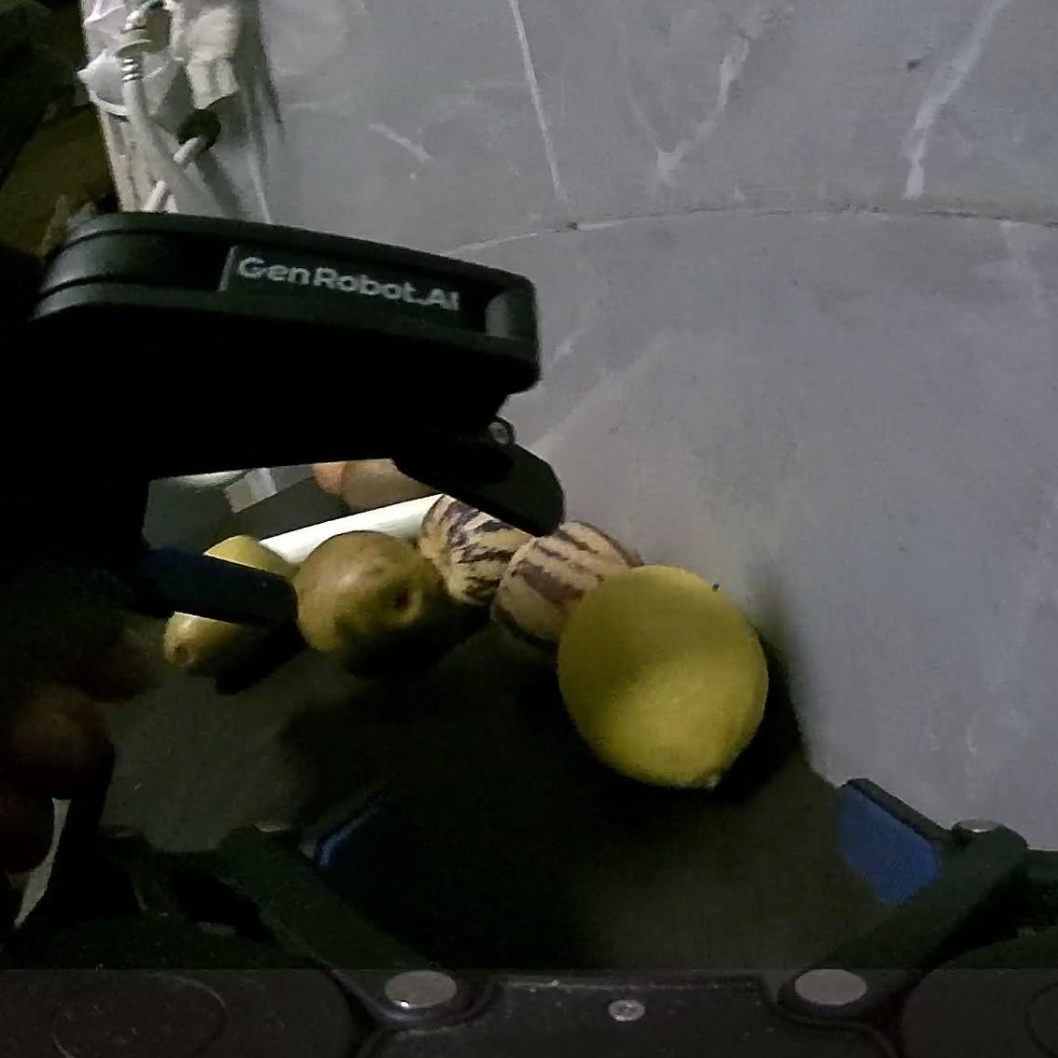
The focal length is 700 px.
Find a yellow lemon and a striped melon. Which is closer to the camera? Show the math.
Yellow lemon: at (663, 677), depth ~ 16.7 cm
Striped melon: at (559, 568), depth ~ 21.2 cm
Depths: 16.7 < 21.2
Answer: yellow lemon
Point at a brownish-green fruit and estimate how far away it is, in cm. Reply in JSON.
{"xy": [196, 643], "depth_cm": 25.3}
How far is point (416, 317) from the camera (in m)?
0.088
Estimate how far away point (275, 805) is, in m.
0.215
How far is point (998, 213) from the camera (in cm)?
7.9
